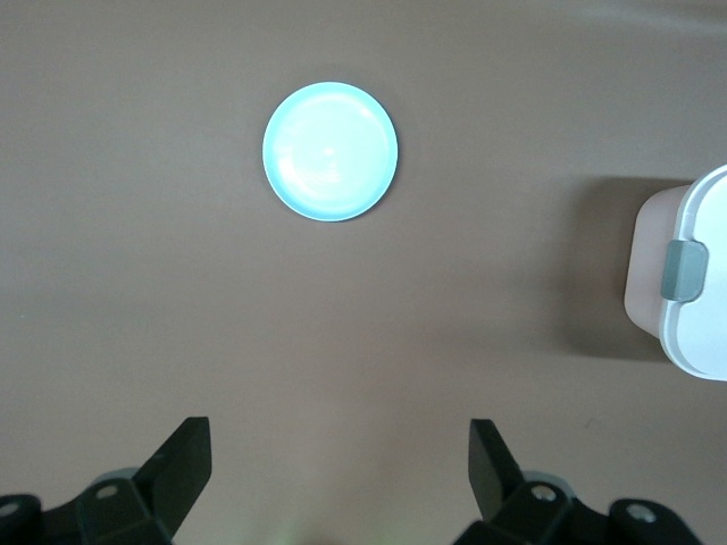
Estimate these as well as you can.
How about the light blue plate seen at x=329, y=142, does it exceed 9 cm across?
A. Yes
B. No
A
